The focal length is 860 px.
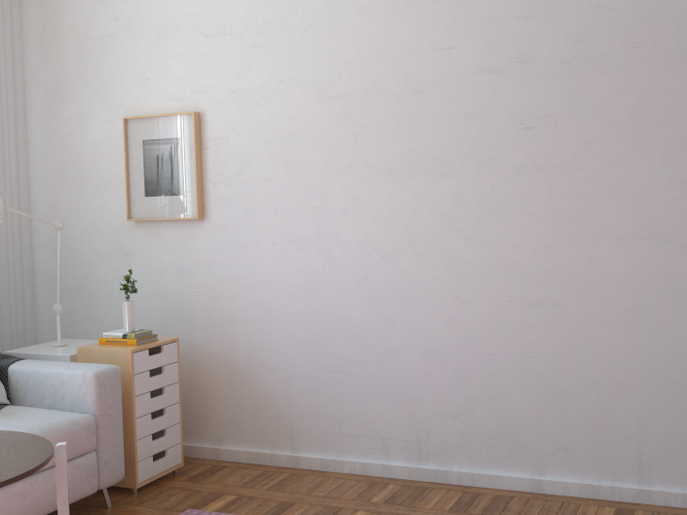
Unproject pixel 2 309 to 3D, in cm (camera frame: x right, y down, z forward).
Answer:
(-175, 26, 451)

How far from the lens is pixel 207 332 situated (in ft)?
14.2

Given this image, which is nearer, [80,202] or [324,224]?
[324,224]

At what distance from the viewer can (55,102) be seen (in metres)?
4.63

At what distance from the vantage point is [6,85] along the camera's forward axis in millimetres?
4480

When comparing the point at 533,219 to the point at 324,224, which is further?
the point at 324,224

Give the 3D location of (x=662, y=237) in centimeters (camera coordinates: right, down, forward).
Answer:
(127, -8, 339)

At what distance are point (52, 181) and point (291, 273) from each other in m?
1.52

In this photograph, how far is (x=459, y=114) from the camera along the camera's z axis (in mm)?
3704

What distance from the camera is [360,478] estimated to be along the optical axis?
395 cm

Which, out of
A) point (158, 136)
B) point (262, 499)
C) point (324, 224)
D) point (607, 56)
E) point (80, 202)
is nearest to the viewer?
point (607, 56)

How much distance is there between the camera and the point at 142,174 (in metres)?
4.37

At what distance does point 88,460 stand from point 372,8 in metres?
2.27

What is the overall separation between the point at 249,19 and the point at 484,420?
215 cm

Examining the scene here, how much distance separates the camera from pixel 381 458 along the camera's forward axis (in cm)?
397

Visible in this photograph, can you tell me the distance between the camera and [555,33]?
3.51 meters

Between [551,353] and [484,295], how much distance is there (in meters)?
0.37

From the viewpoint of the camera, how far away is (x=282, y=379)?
164 inches

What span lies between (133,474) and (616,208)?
2352mm

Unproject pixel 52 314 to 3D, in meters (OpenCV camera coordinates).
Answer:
(-1.57, 0.31, 4.74)

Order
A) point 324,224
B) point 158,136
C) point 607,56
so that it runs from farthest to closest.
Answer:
point 158,136 → point 324,224 → point 607,56

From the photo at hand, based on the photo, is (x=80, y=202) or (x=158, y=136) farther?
(x=80, y=202)

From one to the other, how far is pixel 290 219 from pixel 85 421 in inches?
50.4
